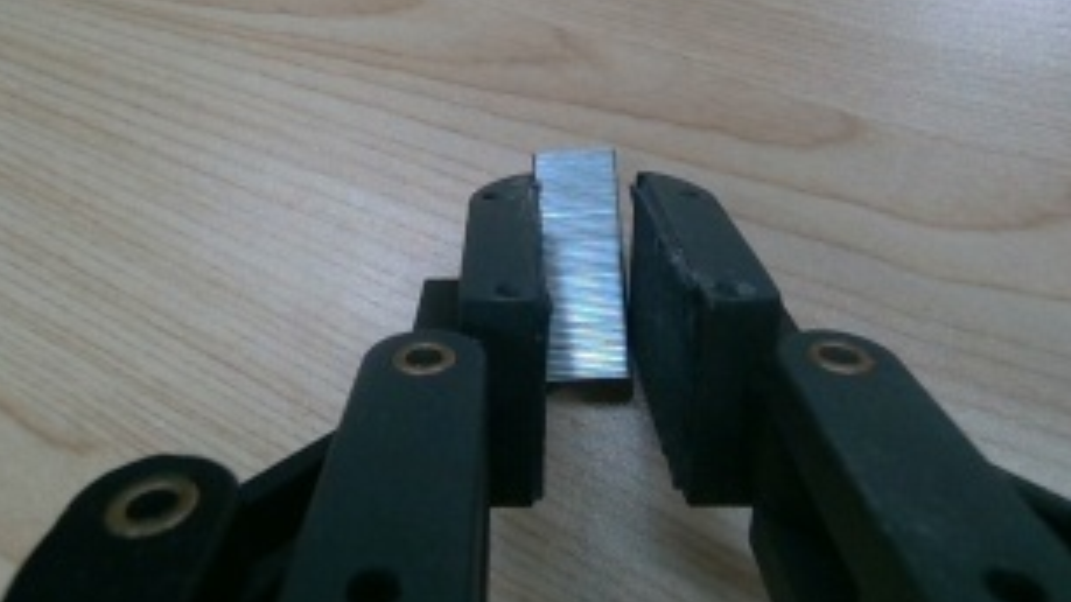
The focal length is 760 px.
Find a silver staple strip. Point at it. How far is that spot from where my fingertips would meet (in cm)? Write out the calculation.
Where the fingertips would meet: pixel (587, 246), depth ≈ 11.2 cm
Silver staple strip: pixel (575, 183), depth ≈ 10.0 cm
Forward = object depth − fingertip depth = 10.0 − 11.2 = -1.2 cm
Right of the fingertips ≈ -0.2 cm
Down from the fingertips ≈ -0.9 cm
Total distance = √(forward² + right² + down²) = √((-1.2)² + (-0.2)² + (-0.9)²) = 1.5 cm
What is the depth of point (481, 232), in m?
0.085
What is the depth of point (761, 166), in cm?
12.0
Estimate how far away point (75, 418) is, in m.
0.115
